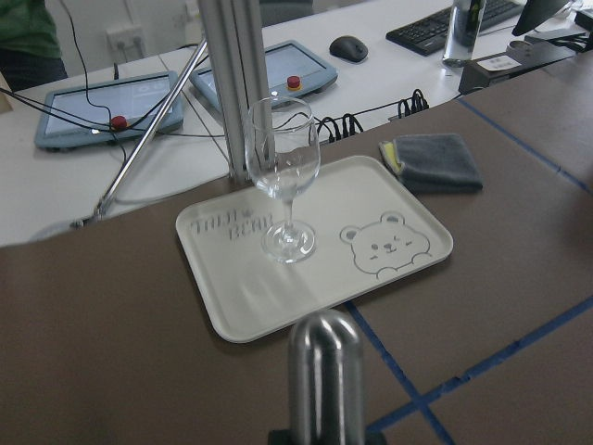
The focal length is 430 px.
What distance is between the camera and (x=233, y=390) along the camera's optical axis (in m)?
0.386

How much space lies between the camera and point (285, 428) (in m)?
0.374

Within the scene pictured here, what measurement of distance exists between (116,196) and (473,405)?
1.962 feet

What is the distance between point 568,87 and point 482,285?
43.1 centimetres

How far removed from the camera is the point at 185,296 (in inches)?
16.87

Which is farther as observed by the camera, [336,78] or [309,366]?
[336,78]

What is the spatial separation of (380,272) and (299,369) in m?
0.340

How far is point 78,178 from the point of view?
2.443 ft

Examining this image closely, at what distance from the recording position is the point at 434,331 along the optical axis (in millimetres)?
440

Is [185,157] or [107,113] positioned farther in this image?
[107,113]

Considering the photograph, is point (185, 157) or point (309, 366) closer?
point (309, 366)

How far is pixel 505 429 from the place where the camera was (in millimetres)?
399

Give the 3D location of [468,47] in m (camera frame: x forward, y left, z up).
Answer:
(0.852, -0.339, 0.351)

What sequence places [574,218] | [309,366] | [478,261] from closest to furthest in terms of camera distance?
[309,366]
[478,261]
[574,218]

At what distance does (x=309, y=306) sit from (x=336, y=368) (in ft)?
1.001

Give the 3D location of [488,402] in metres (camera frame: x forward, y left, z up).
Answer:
(0.410, -0.183, -0.169)

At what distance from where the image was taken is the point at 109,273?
1.424 feet

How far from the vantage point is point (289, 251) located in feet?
1.525

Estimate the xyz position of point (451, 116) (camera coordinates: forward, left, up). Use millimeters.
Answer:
(623, -223, 157)

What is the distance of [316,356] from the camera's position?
0.136 metres

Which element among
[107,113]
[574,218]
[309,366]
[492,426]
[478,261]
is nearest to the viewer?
[309,366]

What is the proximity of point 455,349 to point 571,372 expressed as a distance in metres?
0.122

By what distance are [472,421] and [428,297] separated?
124 millimetres
